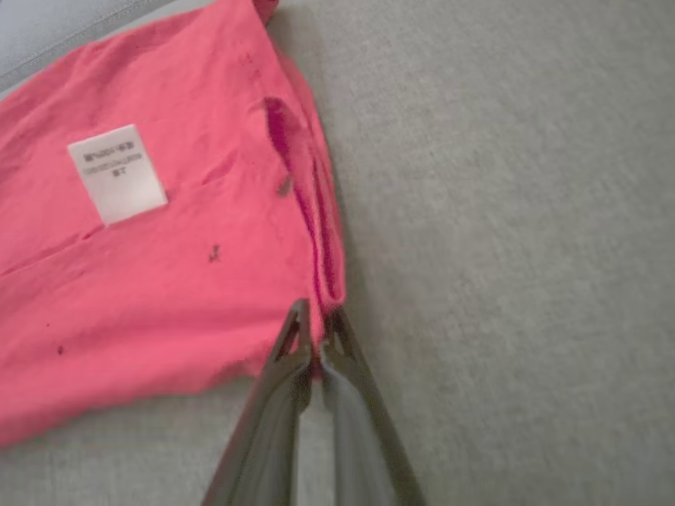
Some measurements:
(1) Find the distance between pixel (532, 457) and the can at (255, 97). In mm, please. Don't guess: give absent if it isn't shown.
Solution: absent
(2) I need to know if pixel (52, 388) is closer than 250 millimeters to the camera. Answer yes or no.
Solution: yes
(3) Find the white label and give the pixel. Don't guess: give absent if it isn't shown.
Solution: (117, 174)
(4) From the camera, how far is pixel (560, 285)? In mm, please.
Solution: 112
